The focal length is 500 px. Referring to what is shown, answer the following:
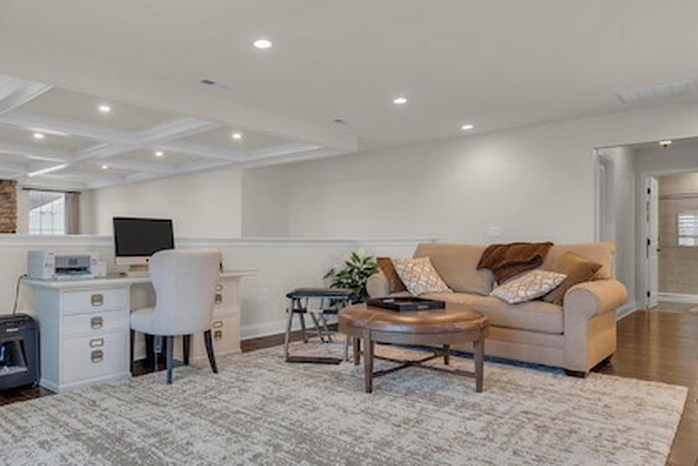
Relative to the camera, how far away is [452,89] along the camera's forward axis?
4677mm

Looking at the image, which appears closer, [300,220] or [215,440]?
[215,440]

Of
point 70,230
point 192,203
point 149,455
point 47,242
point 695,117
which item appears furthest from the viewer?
point 70,230

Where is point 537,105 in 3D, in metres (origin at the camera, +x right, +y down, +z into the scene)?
(1.90, -1.30, 5.27)

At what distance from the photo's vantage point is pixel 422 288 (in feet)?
15.6

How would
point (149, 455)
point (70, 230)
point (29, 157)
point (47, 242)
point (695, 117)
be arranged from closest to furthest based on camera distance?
1. point (149, 455)
2. point (47, 242)
3. point (695, 117)
4. point (29, 157)
5. point (70, 230)

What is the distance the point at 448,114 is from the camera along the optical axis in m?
5.55

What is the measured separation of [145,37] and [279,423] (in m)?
2.67

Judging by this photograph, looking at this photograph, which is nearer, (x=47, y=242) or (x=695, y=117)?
(x=47, y=242)

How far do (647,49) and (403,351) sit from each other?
3010mm

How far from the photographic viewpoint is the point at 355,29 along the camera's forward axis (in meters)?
3.33

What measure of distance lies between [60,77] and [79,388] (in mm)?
2282

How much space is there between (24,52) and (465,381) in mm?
3940

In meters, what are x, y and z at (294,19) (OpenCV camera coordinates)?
(-0.35, -1.35, 3.15)

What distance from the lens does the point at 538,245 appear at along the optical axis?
4760mm

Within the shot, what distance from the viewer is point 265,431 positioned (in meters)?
2.65

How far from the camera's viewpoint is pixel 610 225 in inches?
260

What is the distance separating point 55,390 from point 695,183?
9.68m

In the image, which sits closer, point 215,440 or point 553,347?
point 215,440

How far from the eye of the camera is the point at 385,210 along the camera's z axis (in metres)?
7.48

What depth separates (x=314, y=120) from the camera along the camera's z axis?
5851 millimetres

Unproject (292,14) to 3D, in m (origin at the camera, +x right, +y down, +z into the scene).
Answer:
(-0.36, -1.35, 3.08)

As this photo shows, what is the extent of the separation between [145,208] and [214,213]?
232 cm
